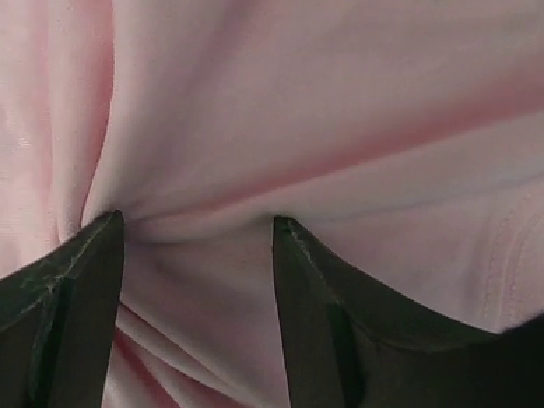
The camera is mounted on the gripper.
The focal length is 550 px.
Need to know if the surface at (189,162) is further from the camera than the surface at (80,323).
Yes.
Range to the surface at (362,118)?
Approximately 0.144 m.
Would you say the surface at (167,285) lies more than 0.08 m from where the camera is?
Yes.
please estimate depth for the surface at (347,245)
Approximately 0.153 m.
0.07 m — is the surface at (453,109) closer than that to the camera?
No.
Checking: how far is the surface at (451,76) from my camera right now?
Approximately 0.144 m.
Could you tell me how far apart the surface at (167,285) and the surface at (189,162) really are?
Approximately 0.035 m.
